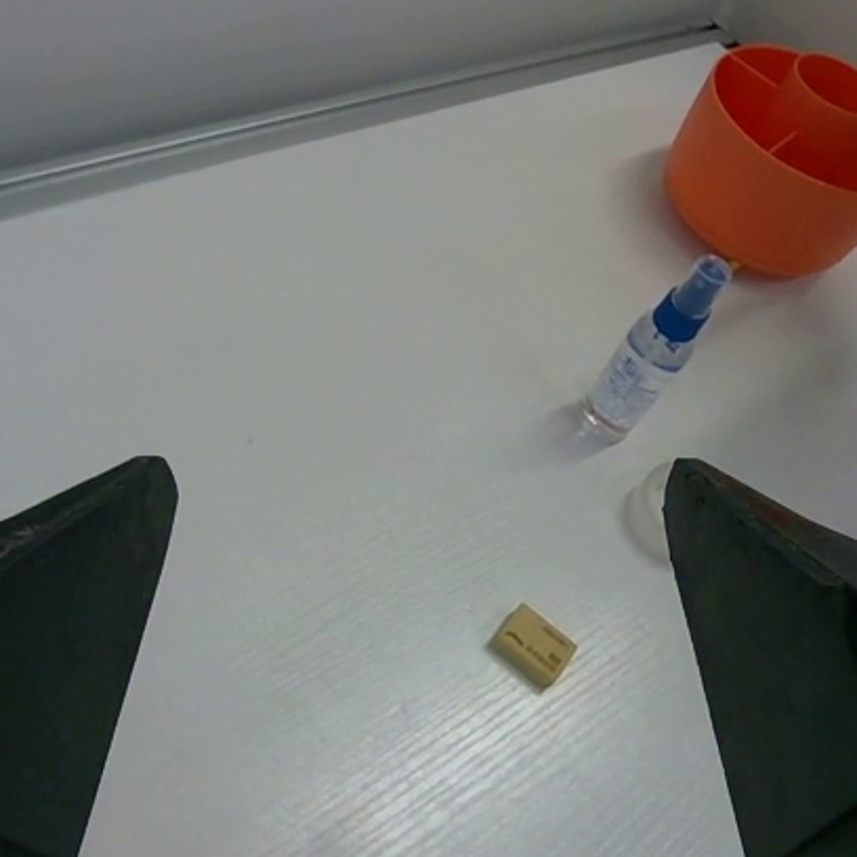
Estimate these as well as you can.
[request] Measured side to side, is the tan eraser @ 536,645 larger than 80 millimeters?
[A] Yes
[B] No
[reply] B
[request] Compare the depth of the tan eraser @ 536,645 and the white table @ 192,335. Which is farther?
[A] the white table
[B] the tan eraser
[reply] A
